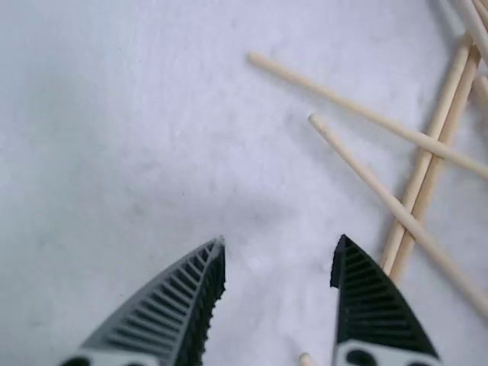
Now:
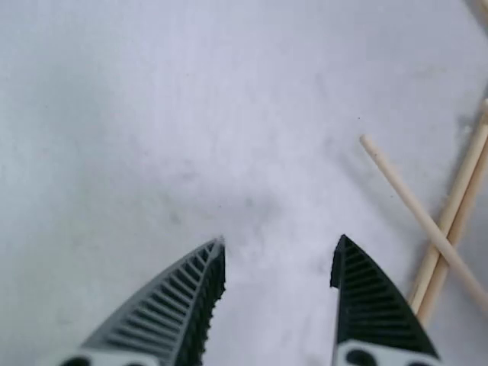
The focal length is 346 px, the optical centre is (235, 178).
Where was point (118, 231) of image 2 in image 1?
[85, 230]
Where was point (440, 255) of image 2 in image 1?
[405, 230]
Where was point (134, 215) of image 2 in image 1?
[99, 213]
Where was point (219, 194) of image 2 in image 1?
[184, 184]
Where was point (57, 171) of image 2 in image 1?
[17, 175]
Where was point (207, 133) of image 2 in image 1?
[167, 124]
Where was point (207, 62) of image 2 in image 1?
[160, 50]
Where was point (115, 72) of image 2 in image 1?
[66, 67]
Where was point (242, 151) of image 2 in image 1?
[203, 139]
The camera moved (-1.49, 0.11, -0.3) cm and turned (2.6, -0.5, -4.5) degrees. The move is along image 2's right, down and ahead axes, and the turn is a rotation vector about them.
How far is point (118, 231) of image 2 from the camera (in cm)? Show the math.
In image 1: (85, 230)
Lens distortion: small
Corrected for the turn = (85, 230) rotated by (-2.6, 0.5, 4.5) degrees = (83, 234)
Parallax in x = 83 - 118 = -35 px
Pixels from centre = 83 - 235 = -152 px
Depth = (focal length · move right - pixels from centre · move ahead) / parallax = (346 · (-1.49) - (-152) · (-0.3)) / (-35) = (-515.54 - 45.6) / (-35) = -561.14 / (-35) = 16.0 cm
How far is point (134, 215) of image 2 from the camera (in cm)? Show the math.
In image 1: (99, 213)
Lens distortion: small
Corrected for the turn = (99, 213) rotated by (-2.6, 0.5, 4.5) degrees = (99, 218)
Parallax in x = 99 - 134 = -35 px
Pixels from centre = 99 - 235 = -136 px
Depth = (focal length · move right - pixels from centre · move ahead) / parallax = (346 · (-1.49) - (-136) · (-0.3)) / (-35) = (-515.54 - 40.8) / (-35) = -556.34 / (-35) = 15.9 cm
